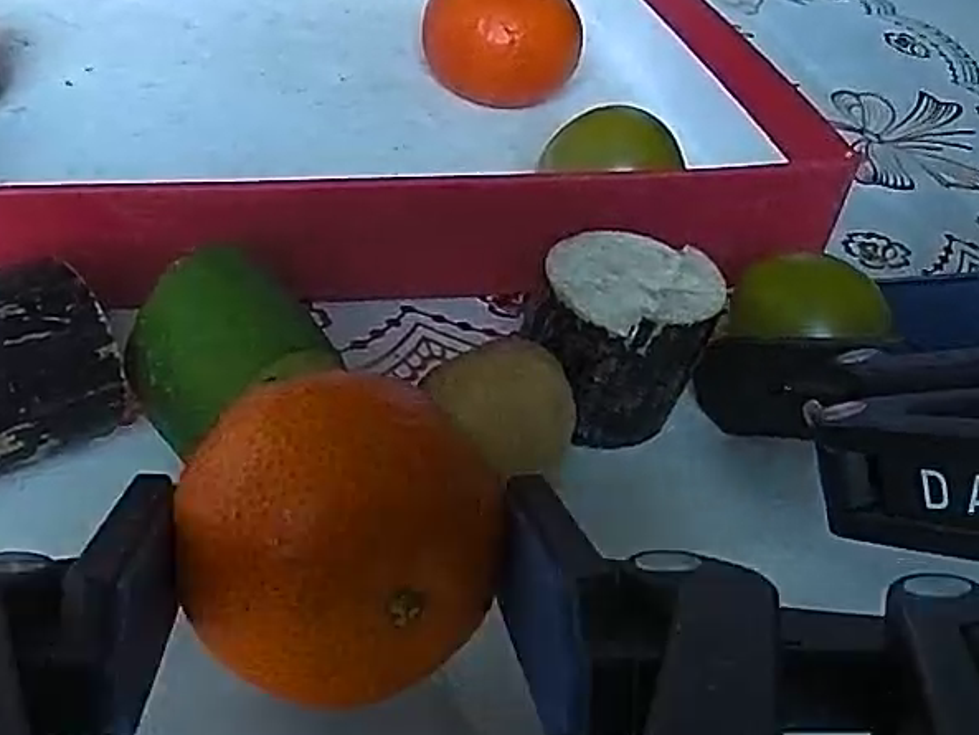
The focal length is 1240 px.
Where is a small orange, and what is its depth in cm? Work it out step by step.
Position in the image: (502, 35)
Edges: (423, 35), (581, 35)
Size in the image = 581 - 423 = 158 px
Physical size ~ 4.3 cm
Distance from the camera = focal length * physical size / size in the image = 1240 * 4.3 / 158 = 33.7 cm
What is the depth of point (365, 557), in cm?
12.9
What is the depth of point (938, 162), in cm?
34.5
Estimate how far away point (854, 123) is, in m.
0.363
